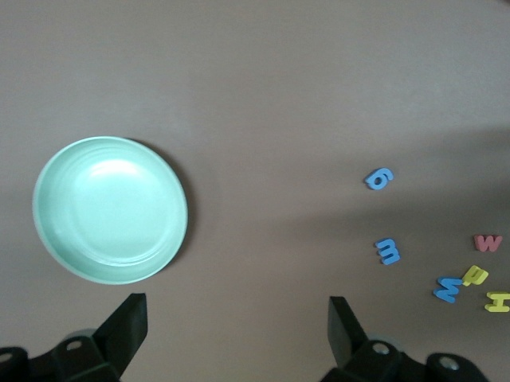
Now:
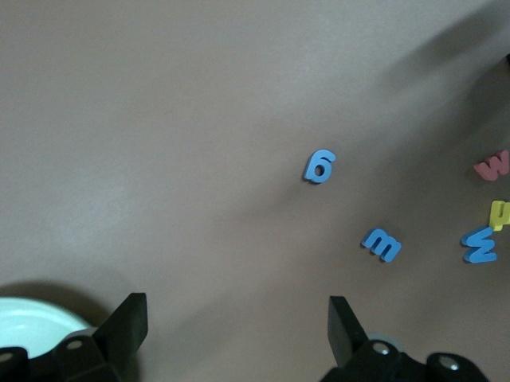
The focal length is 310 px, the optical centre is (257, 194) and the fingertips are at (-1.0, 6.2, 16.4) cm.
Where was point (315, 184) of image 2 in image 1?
[370, 189]
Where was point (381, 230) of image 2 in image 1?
[392, 241]
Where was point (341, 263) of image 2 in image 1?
[355, 248]
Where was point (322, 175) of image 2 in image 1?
[378, 185]
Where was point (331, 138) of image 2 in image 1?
[395, 164]
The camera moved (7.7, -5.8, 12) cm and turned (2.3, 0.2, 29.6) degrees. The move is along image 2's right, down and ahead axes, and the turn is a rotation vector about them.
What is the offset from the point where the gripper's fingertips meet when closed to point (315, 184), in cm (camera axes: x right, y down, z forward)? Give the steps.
Match in image 1: (370, 189)
Lens distortion: small
Without the rotation = (370, 189) rotated by (-2.3, -0.2, -29.6) degrees = (354, 146)
Parallax in x = 354 - 315 = 39 px
Pixels from centre = 354 - 257 = 97 px
Depth = (focal length * move right - pixels from centre * move ahead) / parallax = (310 * 7.7 - 97 * 12) / 39 = (2387 - 1164) / 39 = 1223 / 39 = 31.4 cm
Right of the camera = (x - centre x) * depth / focal length = (315 - 257) * 31.4 / 310 = 5.9 cm
Down from the camera = (y - centre y) * depth / focal length = (184 - 194) * 31.4 / 310 = -1.0 cm
Offset = (right, down, depth) - fingertips = (5.9, -1.0, 31.4) - (-1.0, 6.2, 16.4) = (6.9, -7.2, 15.0) cm
Between the fingers? no
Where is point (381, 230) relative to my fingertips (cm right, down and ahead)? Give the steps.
Match in image 1: (392, 241)
Lens distortion: small
Without the rotation = (392, 241) rotated by (-2.3, -0.2, -29.6) degrees = (400, 180)
Parallax in y = 180 - 230 = -50 px
Pixels from centre = 180 - 194 = -14 px
Depth = (focal length * move down - pixels from centre * move ahead) / parallax = (310 * (-5.8) - (-14) * 12) / (-50) = (-1798 - (-168)) / (-50) = -1630 / (-50) = 32.6 cm
Right of the camera = (x - centre x) * depth / focal length = (381 - 257) * 32.6 / 310 = 13.0 cm
Down from the camera = (y - centre y) * depth / focal length = (230 - 194) * 32.6 / 310 = 3.8 cm
Offset = (right, down, depth) - fingertips = (13.0, 3.8, 32.6) - (-1.0, 6.2, 16.4) = (14.0, -2.4, 16.2) cm
Between the fingers? no
